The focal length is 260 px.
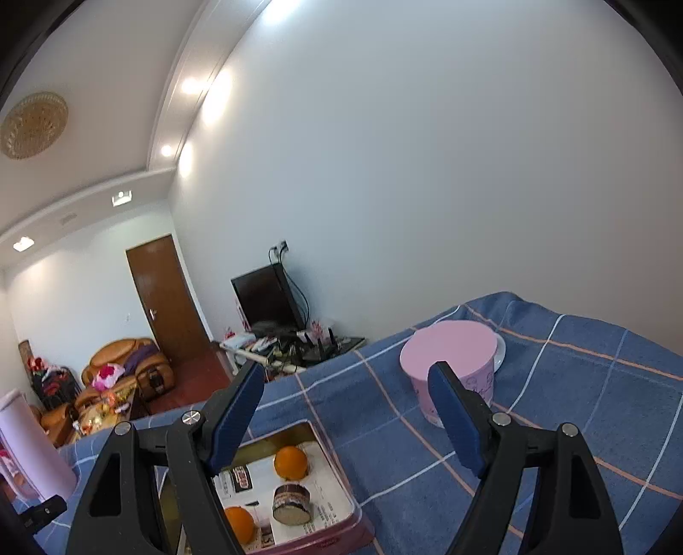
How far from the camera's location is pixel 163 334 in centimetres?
344.7

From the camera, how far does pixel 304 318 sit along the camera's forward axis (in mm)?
1742

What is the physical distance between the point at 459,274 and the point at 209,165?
238.7 centimetres

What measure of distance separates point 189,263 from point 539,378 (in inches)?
166.95

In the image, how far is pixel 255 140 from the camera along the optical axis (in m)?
1.49

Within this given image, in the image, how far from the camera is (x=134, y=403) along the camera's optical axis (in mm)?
1439

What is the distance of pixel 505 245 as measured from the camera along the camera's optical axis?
764 millimetres

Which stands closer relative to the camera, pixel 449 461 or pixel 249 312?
pixel 449 461

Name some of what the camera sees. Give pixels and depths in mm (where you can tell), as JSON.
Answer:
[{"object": "tin", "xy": [326, 481], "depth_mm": 218}, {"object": "pink round container", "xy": [452, 363]}]

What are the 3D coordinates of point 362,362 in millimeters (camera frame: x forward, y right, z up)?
(340, 23, -90)

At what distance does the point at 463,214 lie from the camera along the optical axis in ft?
2.73

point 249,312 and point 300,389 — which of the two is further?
point 249,312

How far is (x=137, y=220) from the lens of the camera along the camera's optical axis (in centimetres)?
324.8

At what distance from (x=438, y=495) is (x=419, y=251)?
950 millimetres

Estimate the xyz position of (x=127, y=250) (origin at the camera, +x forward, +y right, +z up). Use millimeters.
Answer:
(3125, -3504, 700)

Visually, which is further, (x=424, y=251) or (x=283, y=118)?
(x=283, y=118)

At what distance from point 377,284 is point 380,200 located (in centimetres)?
39.1

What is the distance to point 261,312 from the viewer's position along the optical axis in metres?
1.88
